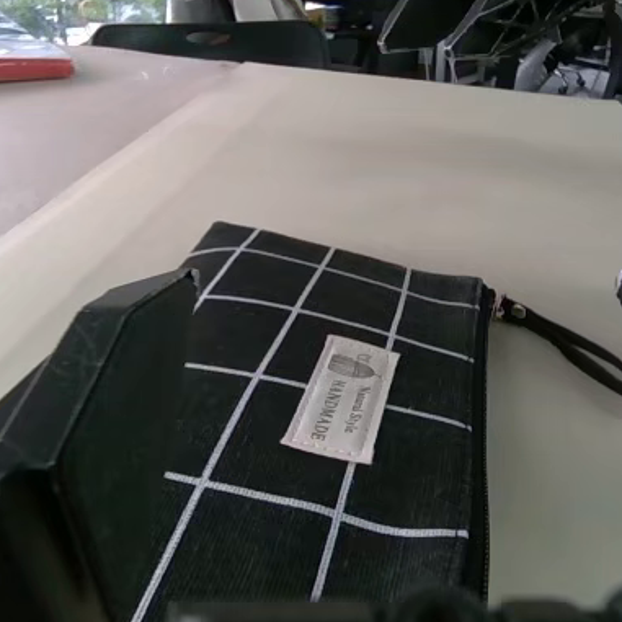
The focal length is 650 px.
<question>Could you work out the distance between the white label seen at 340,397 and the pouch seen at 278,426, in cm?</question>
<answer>2.4 cm</answer>
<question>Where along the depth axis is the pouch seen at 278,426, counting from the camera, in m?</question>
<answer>0.195 m</answer>
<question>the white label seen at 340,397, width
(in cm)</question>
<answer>2.5 cm</answer>
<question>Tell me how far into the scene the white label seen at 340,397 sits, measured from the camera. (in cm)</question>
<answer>20.9 cm</answer>
